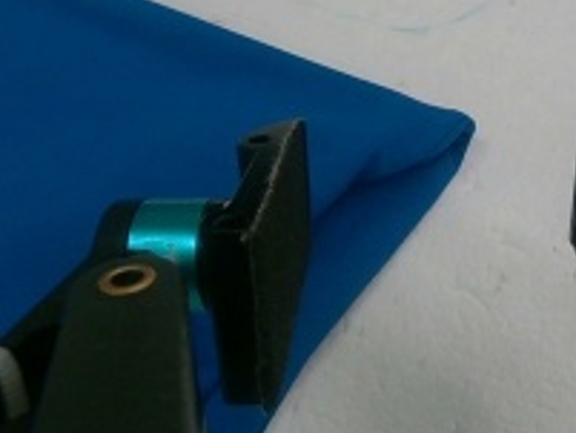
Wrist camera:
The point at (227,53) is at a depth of 21.7 centimetres.
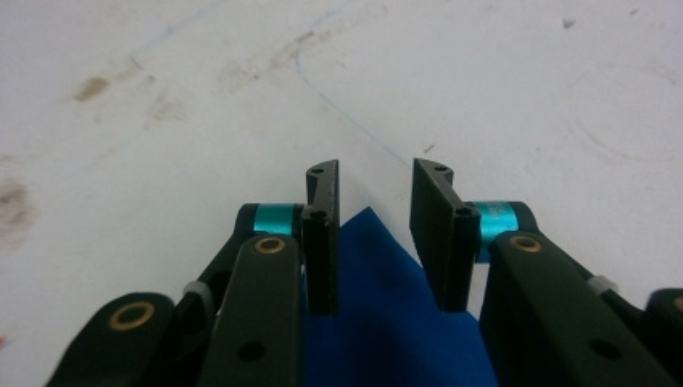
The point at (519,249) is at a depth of 7.0 centimetres.
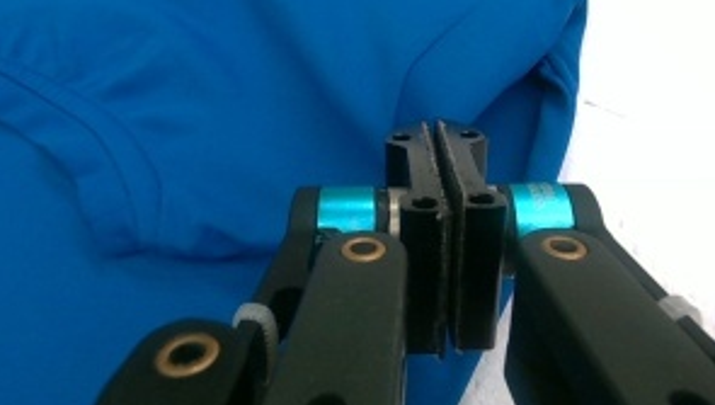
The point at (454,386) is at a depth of 11.1 centimetres.
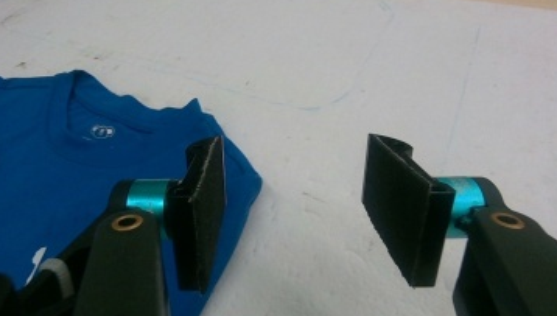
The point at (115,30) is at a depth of 33.9 centimetres.
